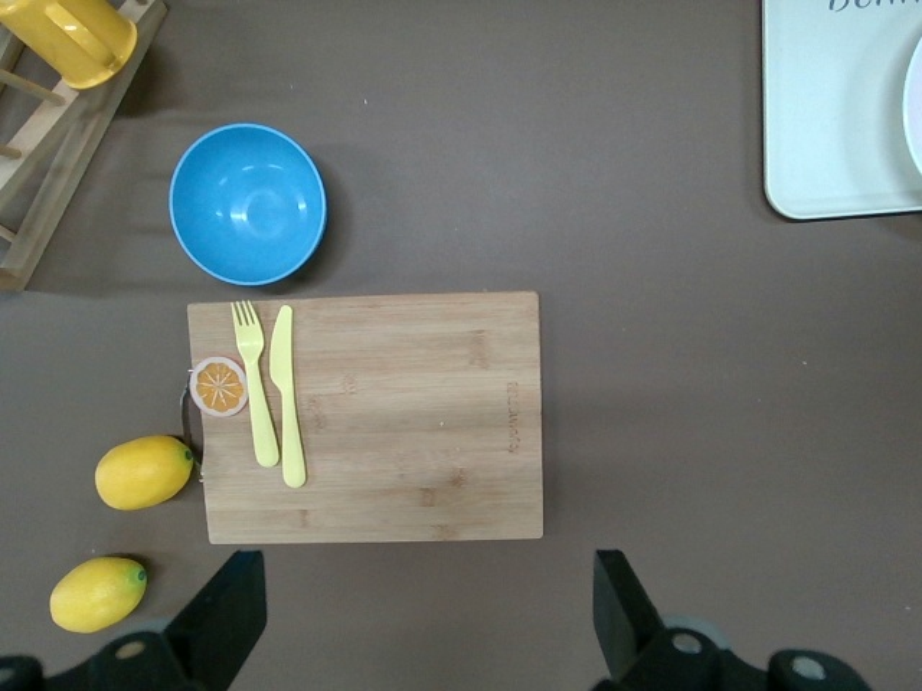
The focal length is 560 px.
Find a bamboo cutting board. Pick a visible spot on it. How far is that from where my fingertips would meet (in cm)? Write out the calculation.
Where the fingertips would meet: at (430, 562), depth ≈ 16.4 cm
Bamboo cutting board: at (418, 385), depth ≈ 52.6 cm
Ahead = object depth − fingertip depth = 52.6 − 16.4 = 36.2 cm
Right of the fingertips ≈ -3.4 cm
Down from the fingertips ≈ -3.1 cm
Distance = √(ahead² + right² + down²) = √(36.2² + (-3.4)² + (-3.1)²) = 36.5 cm
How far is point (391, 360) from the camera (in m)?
0.525
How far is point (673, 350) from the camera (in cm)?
52.8
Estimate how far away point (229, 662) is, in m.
0.129
